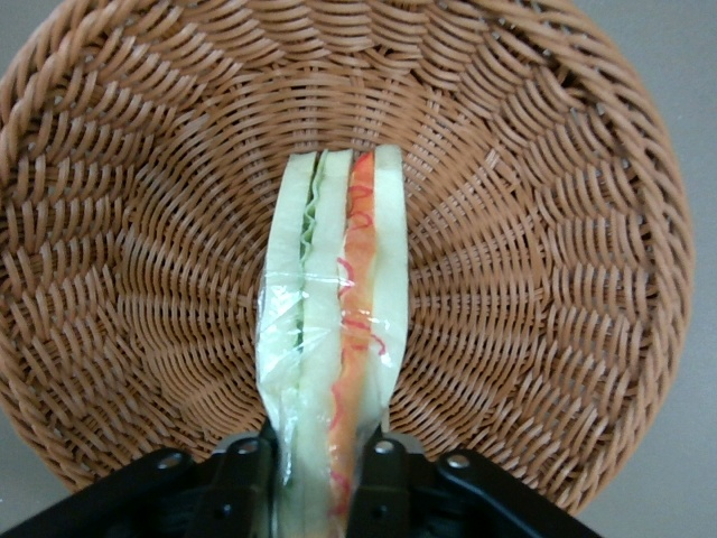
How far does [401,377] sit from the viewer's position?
0.227 m

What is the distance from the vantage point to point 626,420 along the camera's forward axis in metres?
0.184

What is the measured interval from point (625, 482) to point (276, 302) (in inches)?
9.61

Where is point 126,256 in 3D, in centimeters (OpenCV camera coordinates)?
(-11.7, -0.9, 21.5)

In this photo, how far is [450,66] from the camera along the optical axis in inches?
6.97

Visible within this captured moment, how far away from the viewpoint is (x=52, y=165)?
176 millimetres

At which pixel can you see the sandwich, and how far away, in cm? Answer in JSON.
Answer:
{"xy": [334, 337], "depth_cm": 13.6}

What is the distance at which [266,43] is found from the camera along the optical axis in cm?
17.9

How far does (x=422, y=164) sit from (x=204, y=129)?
0.102 m

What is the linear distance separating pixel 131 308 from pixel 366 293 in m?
0.145

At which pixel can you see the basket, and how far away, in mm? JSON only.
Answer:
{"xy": [136, 224], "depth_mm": 211}

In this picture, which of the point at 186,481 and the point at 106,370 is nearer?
the point at 186,481

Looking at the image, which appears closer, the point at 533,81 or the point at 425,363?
the point at 533,81

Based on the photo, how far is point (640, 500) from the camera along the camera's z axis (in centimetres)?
25.8

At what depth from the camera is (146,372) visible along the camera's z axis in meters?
0.233

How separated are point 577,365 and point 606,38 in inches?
5.44

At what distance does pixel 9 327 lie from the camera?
0.601 ft

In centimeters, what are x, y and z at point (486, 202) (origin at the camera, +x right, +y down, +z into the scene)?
(5.9, -3.4, 20.4)

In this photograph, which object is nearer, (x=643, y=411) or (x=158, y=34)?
(x=158, y=34)
